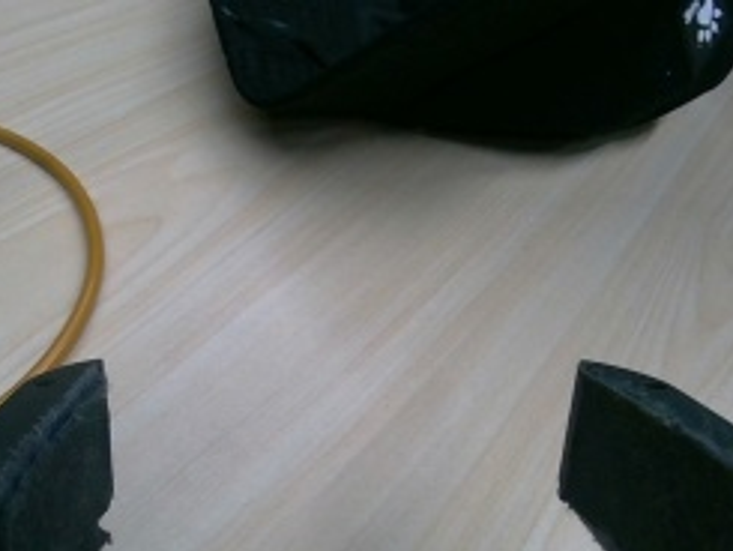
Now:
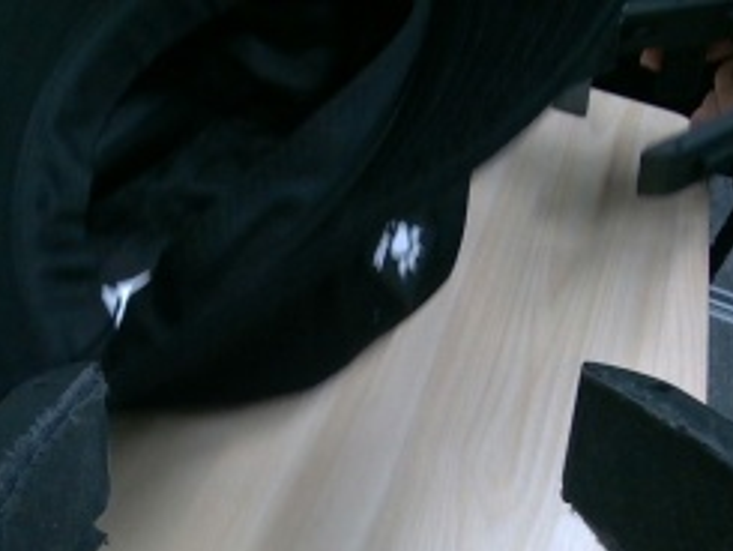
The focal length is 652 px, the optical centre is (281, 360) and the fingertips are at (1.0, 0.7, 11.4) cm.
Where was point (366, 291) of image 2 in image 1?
[667, 47]
